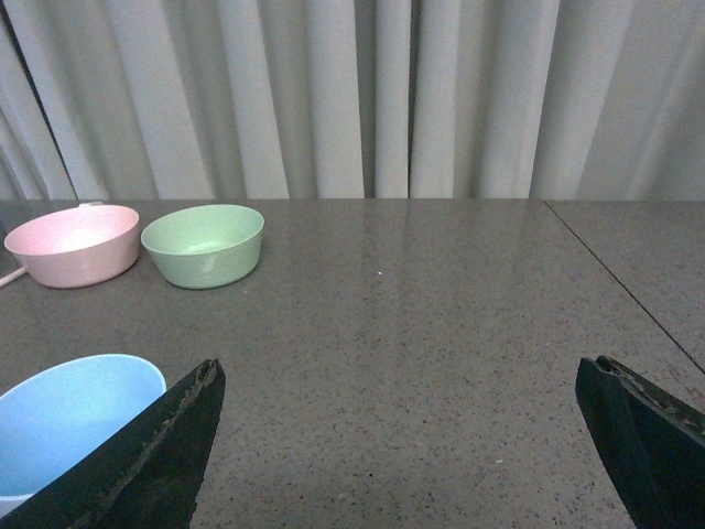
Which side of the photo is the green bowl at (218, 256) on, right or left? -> left
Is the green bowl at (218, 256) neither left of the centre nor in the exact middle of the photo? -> no
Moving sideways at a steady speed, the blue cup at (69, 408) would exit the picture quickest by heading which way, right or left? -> left
